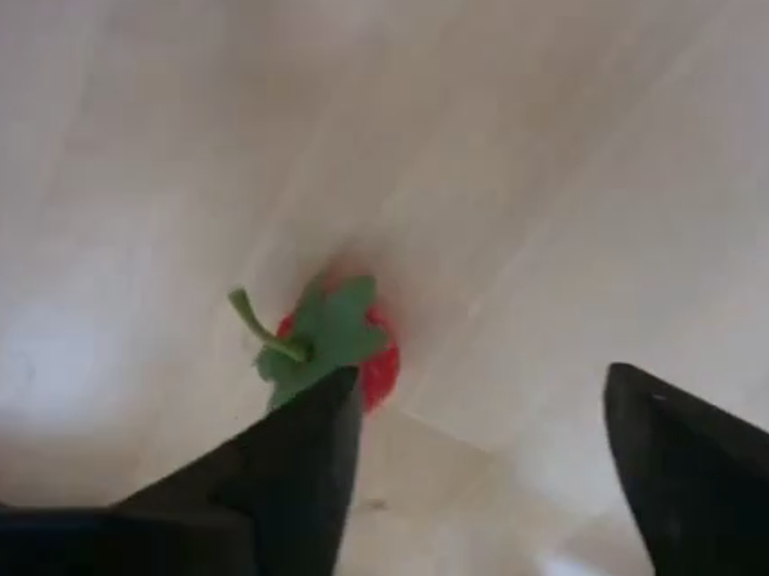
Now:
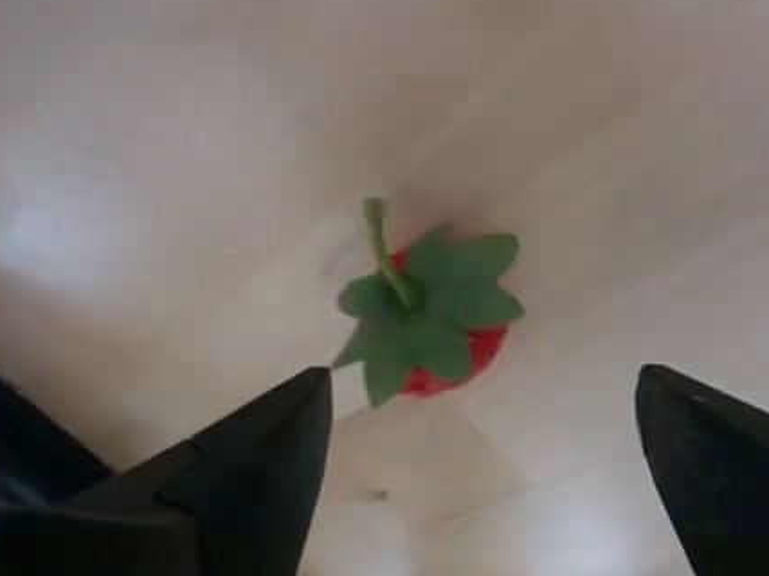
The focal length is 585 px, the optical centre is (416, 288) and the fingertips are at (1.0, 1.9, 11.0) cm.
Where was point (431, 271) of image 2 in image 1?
[314, 325]
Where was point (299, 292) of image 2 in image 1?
[233, 366]
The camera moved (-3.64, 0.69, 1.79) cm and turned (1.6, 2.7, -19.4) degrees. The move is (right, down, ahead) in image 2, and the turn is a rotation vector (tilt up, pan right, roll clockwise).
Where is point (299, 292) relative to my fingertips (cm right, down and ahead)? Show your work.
Same point in image 1: (233, 366)
Lens distortion: small
With the camera's turn undone = (233, 366) rotated by (-1.6, -2.7, 19.4) degrees = (184, 313)
Parallax in x = 184 - 299 = -115 px
Pixels from centre = 184 - 416 = -232 px
Depth = (focal length * move right - pixels from centre * move ahead) / parallax = (585 * (-3.64) - (-232) * 1.79) / (-115) = (-2129.4 - (-415.28)) / (-115) = -1714.12 / (-115) = 14.9 cm
Right of the camera = (x - centre x) * depth / focal length = (299 - 416) * 14.9 / 585 = -3.0 cm
Down from the camera = (y - centre y) * depth / focal length = (292 - 288) * 14.9 / 585 = 0.1 cm
From the fingertips = (right, down, depth) - fingertips = (-3.0, 0.1, 14.9) - (1.0, 1.9, 11.0) = (-4.0, -1.8, 3.9) cm
Would the fingertips close on that exact spot? no
